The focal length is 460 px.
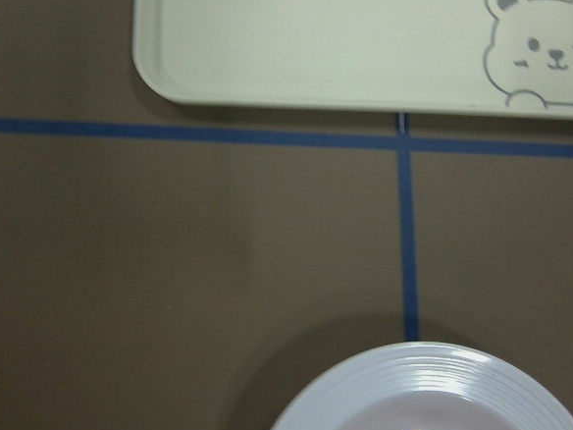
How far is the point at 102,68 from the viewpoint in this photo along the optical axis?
282mm

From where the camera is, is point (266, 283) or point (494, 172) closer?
point (266, 283)

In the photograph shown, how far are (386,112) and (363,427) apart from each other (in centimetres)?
18.7

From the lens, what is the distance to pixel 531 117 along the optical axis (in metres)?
0.299

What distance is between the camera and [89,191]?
0.882 feet

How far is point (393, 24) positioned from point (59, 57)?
21.4 centimetres

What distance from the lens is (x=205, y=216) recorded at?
0.894 ft

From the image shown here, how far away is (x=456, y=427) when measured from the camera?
0.799 feet

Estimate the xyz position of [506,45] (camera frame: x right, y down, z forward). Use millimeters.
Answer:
(147, -113, 304)

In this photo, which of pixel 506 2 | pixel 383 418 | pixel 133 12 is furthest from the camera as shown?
pixel 506 2

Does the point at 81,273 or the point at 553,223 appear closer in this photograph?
the point at 81,273

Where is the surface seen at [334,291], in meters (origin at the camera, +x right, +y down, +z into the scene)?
(0.028, 0.045, 0.271)

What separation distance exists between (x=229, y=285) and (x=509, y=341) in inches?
6.74

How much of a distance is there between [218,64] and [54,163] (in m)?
0.116

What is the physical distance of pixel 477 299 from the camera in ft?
0.908

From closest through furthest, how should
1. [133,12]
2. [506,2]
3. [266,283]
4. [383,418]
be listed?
[383,418] < [266,283] < [133,12] < [506,2]

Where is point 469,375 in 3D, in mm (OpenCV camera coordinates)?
(96, 84, 239)

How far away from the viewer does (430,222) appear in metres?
0.283

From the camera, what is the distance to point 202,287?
10.46 inches

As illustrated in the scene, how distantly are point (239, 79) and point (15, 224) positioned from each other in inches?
6.22

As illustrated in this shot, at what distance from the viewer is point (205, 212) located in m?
0.273

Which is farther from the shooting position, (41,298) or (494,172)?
(494,172)

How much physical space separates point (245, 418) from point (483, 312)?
6.02 inches
